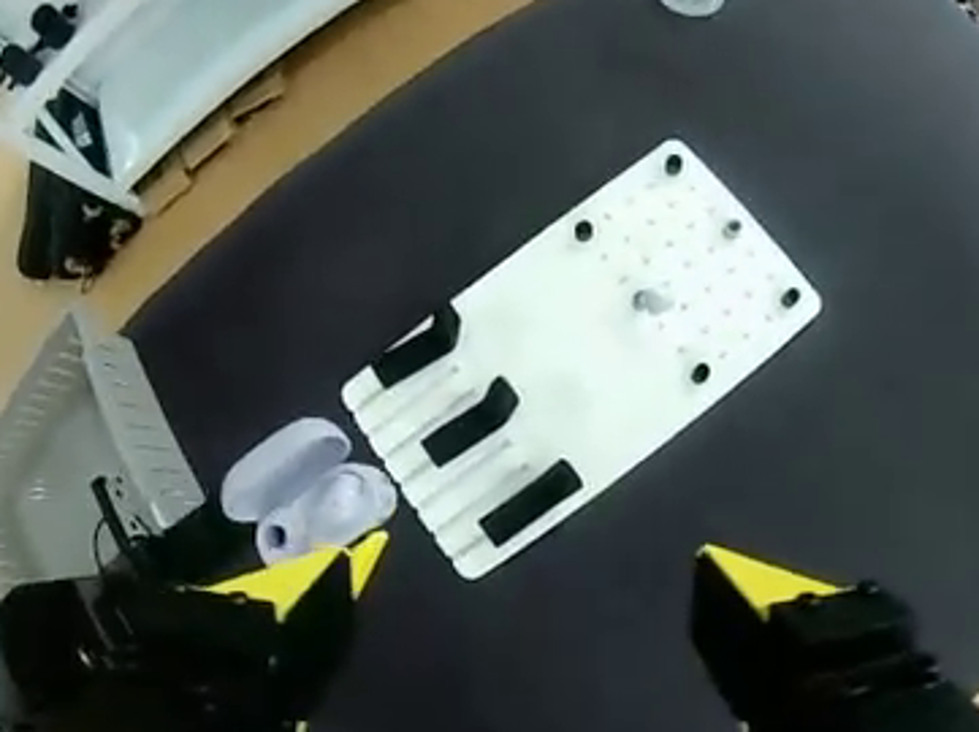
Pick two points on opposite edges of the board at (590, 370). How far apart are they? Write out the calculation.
Physical span ~ 16.1 cm
Endpoints: (505, 258), (654, 454)
Span in the image = sqrt((654 - 505)**2 + (454 - 258)**2) = 246 px
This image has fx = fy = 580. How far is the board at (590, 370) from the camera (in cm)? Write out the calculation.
Depth = focal length * physical span / span in the image = 580 * 16.1 / 246 = 38.0 cm
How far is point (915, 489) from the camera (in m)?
0.328
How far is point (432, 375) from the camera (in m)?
0.375
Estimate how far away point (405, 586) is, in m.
0.359
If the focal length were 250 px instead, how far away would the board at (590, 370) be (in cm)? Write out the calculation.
Depth = focal length * physical span / span in the image = 250 * 16.1 / 246 = 16.4 cm
